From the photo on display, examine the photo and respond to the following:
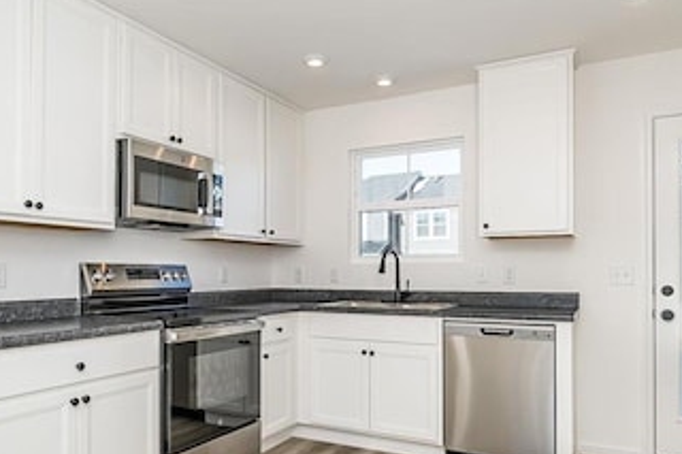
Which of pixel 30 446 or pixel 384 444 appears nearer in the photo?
pixel 30 446

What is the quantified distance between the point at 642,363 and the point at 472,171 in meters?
1.65

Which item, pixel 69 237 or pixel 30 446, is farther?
pixel 69 237

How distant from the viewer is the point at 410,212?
165 inches

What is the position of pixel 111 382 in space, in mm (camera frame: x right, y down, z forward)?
(-1000, 680, 2236)

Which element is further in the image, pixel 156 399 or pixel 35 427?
pixel 156 399

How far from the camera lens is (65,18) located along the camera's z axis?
250cm

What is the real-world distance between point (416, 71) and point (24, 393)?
117 inches

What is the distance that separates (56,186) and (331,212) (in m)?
2.37

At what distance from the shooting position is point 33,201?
228 centimetres

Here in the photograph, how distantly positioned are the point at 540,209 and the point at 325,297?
5.88 ft

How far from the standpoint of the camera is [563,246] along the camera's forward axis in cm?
364

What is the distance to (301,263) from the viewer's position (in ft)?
14.8

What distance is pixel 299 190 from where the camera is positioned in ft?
14.7

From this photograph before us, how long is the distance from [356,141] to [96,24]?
220cm

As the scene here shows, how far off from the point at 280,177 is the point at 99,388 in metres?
2.33

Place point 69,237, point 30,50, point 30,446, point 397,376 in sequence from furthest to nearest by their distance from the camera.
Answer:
point 397,376
point 69,237
point 30,50
point 30,446

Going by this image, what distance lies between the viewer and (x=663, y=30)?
3.17 metres

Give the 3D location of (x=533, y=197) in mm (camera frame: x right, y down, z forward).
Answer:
(1169, -165, 3411)

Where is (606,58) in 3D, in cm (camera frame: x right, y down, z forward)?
(164, -103, 356)

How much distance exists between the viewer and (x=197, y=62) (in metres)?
3.33

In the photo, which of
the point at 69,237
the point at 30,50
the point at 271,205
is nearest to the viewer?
the point at 30,50

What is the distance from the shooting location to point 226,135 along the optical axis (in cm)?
360
